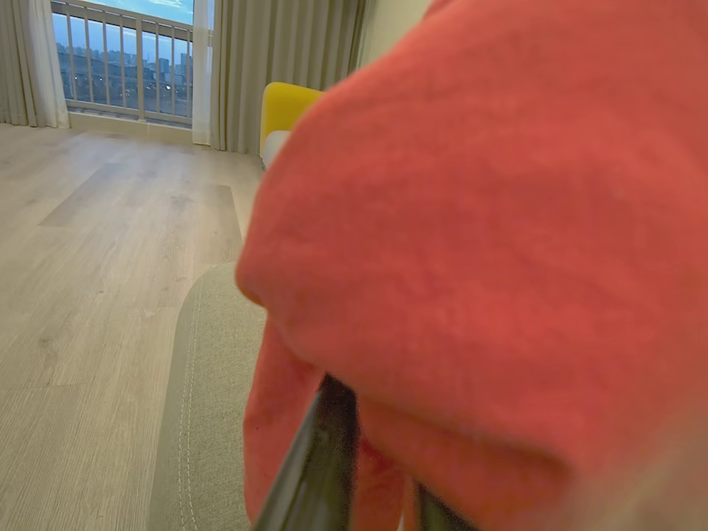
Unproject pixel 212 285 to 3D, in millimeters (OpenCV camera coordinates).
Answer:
(-204, 30, 547)

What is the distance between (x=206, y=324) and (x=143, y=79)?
12.341 feet

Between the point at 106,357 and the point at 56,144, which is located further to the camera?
the point at 56,144

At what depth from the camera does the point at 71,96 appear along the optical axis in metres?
3.185

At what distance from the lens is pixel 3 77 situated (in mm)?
2772

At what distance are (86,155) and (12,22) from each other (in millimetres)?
1346

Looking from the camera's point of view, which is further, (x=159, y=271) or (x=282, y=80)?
(x=282, y=80)

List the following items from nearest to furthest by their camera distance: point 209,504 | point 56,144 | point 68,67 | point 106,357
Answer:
point 209,504 → point 106,357 → point 56,144 → point 68,67

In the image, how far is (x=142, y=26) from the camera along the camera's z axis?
10.503 ft

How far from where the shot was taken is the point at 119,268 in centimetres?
123.3

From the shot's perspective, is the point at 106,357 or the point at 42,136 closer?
the point at 106,357

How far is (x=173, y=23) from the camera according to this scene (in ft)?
10.740

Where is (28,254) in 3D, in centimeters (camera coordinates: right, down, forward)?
(-102.6, -3.4, 121.2)

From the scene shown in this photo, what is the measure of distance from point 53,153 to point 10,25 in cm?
126.1

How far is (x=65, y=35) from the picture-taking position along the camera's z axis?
3018 millimetres

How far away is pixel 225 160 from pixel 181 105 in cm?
100.3

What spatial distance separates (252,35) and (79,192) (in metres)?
2.314

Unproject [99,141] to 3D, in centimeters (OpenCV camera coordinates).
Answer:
(-191.1, -93.0, 286.9)

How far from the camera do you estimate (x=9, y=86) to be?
2.807 metres

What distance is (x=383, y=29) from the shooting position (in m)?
3.156

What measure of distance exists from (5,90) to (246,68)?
1791 mm

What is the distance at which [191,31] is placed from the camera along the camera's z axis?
3.336 meters

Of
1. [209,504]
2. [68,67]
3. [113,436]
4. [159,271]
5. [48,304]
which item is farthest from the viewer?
[68,67]
